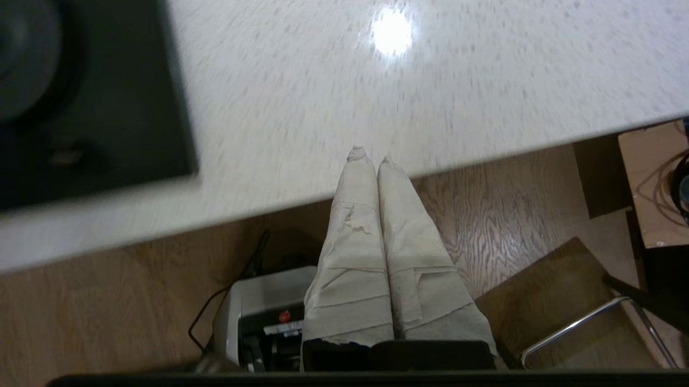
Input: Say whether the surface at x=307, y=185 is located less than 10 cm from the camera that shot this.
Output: no
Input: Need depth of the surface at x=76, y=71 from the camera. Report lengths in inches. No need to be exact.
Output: about 12 in
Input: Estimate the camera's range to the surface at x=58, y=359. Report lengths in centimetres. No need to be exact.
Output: about 111 cm
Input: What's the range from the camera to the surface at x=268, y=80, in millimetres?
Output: about 282 mm
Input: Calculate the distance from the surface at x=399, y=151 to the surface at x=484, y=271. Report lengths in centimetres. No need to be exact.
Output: about 99 cm
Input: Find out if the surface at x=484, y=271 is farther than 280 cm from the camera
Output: no
